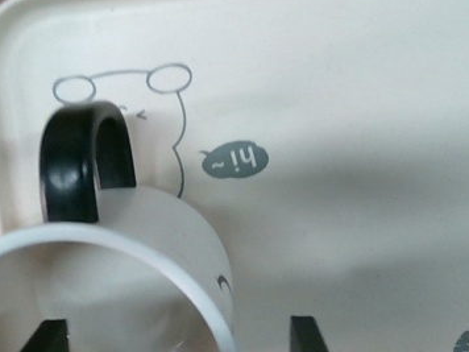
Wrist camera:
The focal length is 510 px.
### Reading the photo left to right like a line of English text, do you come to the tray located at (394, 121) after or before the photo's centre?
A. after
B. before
A

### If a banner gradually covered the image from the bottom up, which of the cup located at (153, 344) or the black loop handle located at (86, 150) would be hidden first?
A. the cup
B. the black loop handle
A

